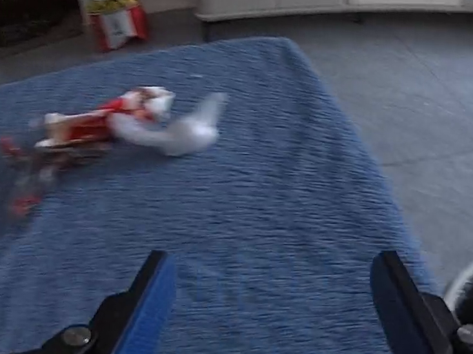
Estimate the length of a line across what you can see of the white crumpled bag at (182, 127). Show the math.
True size ≈ 9.1 cm
Edges: (123, 141), (219, 119)
Apparent size = √((219 - 123)² + (141 - 119)²) = 98 px
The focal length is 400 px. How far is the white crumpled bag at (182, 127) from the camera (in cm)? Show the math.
Distance from the camera = focal length · true size / apparent size = 400 · 9.1 / 98 = 37.1 cm
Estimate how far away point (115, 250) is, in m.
0.281
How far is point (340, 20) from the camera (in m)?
1.817
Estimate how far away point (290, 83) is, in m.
0.449
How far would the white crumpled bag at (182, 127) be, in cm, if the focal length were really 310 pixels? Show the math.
Distance from the camera = focal length · true size / apparent size = 310 · 9.1 / 98 = 28.8 cm
